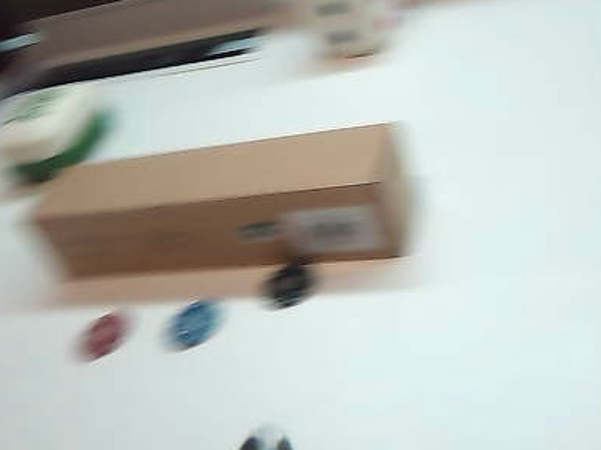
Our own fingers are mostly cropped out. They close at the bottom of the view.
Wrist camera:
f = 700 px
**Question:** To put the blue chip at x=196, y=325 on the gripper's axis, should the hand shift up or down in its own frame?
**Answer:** down

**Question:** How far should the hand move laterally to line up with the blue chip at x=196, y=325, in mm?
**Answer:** 91 left

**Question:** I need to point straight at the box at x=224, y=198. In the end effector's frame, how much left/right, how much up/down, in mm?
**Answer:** 71 left and 183 down

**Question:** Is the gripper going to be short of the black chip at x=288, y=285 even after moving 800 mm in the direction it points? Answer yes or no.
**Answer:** no

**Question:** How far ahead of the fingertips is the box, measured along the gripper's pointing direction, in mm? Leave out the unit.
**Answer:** 329

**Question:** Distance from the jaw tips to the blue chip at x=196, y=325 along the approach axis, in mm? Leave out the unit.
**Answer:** 291

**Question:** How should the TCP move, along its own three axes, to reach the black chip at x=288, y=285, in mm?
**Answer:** 28 left, 241 down and 307 forward

